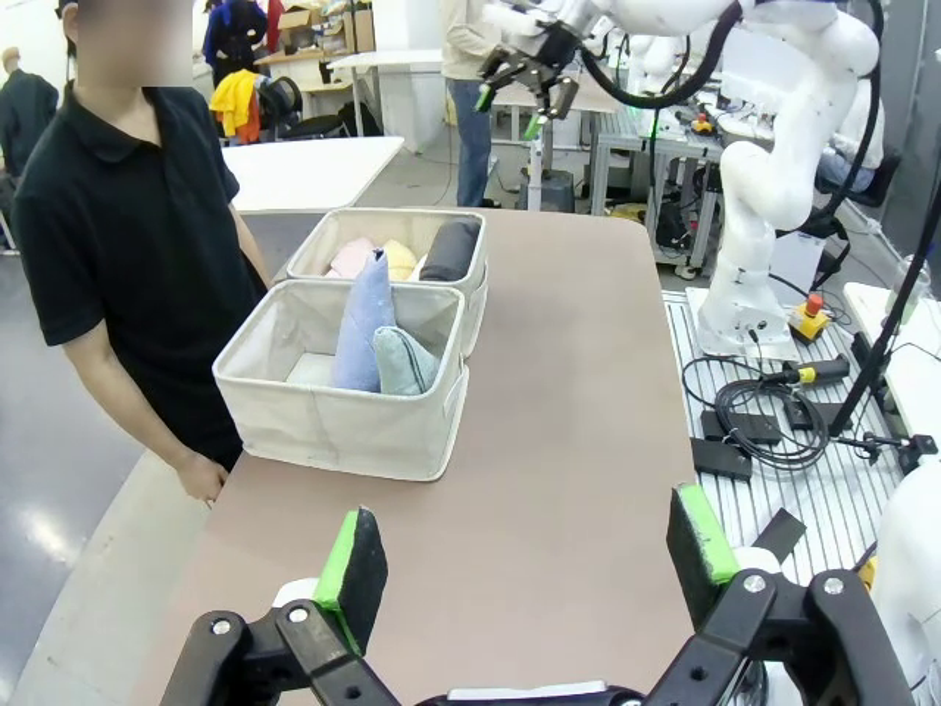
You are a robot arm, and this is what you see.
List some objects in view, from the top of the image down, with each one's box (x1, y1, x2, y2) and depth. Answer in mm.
1. cardboard box: [278, 1, 323, 49]; 3507 mm
2. cardboard box: [343, 9, 376, 53]; 3649 mm
3. white table: [328, 49, 443, 135]; 3298 mm
4. yellow jacket: [209, 69, 257, 137]; 3221 mm
5. white table: [493, 75, 622, 210]; 2191 mm
6. black office chair: [257, 76, 348, 141]; 3427 mm
7. white table: [222, 137, 404, 215]; 1459 mm
8. white fabric storage bin: [287, 209, 488, 356]; 899 mm
9. rolled dark gray cloth: [419, 218, 479, 282]; 788 mm
10. folded pink cloth: [326, 237, 376, 279]; 886 mm
11. folded yellow cloth: [382, 240, 418, 281]; 898 mm
12. folded blue cloth: [332, 250, 396, 393]; 664 mm
13. white fabric storage bin: [213, 279, 469, 481]; 727 mm
14. white table: [844, 284, 941, 440]; 824 mm
15. folded light green cloth: [373, 327, 440, 396]; 554 mm

